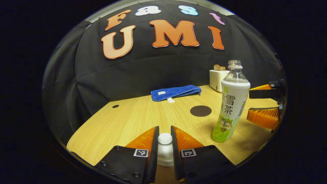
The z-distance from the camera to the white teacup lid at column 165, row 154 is 80mm.
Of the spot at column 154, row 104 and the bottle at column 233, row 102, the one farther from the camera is the spot at column 154, row 104.
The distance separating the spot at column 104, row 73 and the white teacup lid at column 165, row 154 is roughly 747mm.
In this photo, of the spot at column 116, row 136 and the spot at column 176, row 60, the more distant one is the spot at column 176, row 60.
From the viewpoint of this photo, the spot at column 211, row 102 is 398mm away.
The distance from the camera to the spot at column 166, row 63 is 597mm.
